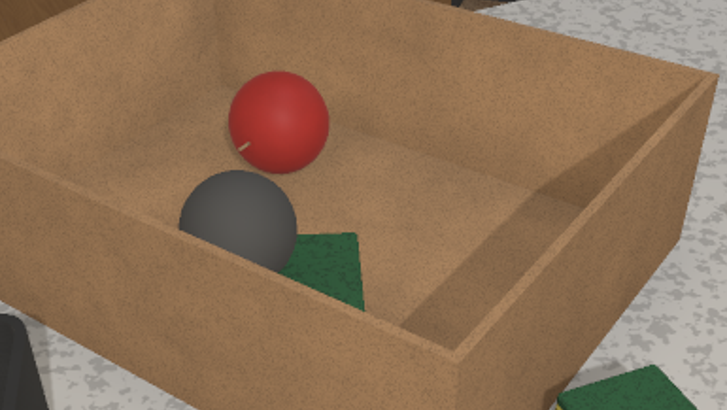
How far from the camera would you say the point at (616, 363) is? (Unit: centimetres)
Answer: 58.5 cm
How far from the camera would you say the point at (673, 106) is? (Unit: centimetres)
Answer: 63.6 cm
How far from the camera would you say the point at (225, 67) is? (Unit: centimetres)
Answer: 85.0 cm
How far from the camera would you say the point at (4, 324) is? (Unit: centimetres)
Answer: 49.6 cm
How far from the camera would you say the point at (131, 102) is? (Unit: centimetres)
Answer: 77.7 cm
